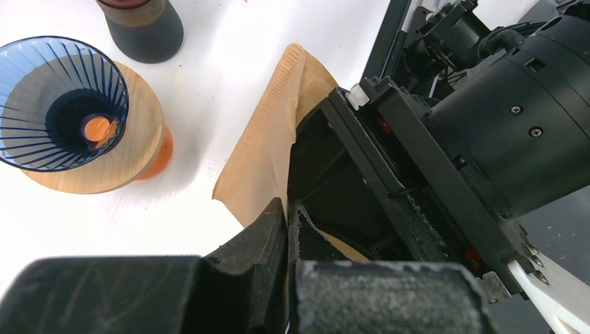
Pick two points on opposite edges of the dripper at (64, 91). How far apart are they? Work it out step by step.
Actual size ≈ 9.5 cm
Edges: (64, 37), (64, 170)
Apparent size = 170 - 37 = 133 px
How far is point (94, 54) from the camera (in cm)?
21.7
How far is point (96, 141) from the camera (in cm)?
26.8
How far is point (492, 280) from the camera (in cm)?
9.8
